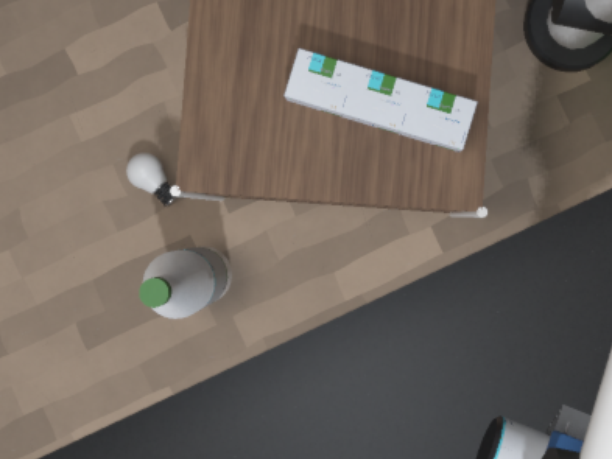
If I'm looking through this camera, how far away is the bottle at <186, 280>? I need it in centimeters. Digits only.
104.7

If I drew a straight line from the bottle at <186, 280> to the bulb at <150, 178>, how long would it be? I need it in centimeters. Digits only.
23.5

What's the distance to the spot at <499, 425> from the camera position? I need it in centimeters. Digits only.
94.0

